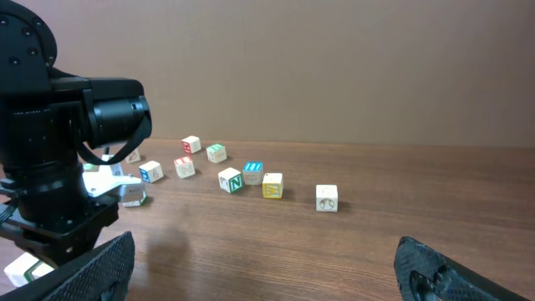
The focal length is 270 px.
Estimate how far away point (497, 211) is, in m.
0.37
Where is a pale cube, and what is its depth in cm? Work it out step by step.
Location: (326, 191)
Opposite edges: (326, 185), (326, 211)
Size in the image = 211 - 185 = 26 px
Actual size ~ 3.8 cm
Depth = focal length * actual size / size in the image = 270 * 3.8 / 26 = 39.5 cm
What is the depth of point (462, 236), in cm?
33.6
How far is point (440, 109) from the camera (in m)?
0.54
